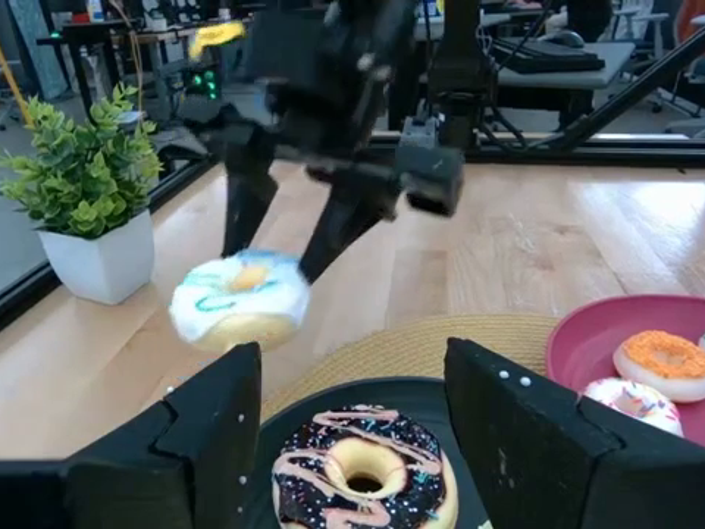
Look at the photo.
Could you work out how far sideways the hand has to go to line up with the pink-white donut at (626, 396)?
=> 16.6 centimetres right
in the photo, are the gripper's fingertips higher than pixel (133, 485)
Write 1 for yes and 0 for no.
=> 1
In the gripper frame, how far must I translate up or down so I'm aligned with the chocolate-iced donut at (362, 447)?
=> 10.3 centimetres down
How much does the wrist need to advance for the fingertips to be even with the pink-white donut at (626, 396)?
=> 12.4 centimetres
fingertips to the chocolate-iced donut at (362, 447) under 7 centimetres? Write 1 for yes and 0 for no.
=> 0
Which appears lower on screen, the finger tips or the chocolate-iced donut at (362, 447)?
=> the chocolate-iced donut at (362, 447)
